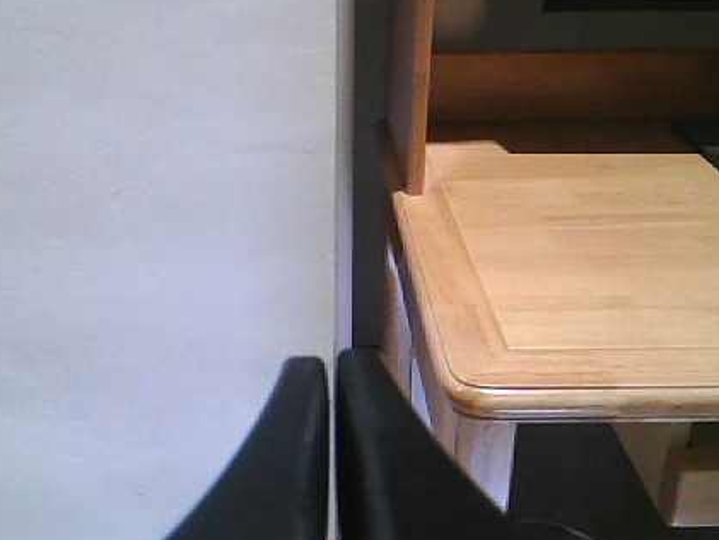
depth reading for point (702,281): 24.8 inches.
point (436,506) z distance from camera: 3.2 inches.
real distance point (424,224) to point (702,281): 8.5 inches.
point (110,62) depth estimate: 27.3 inches.
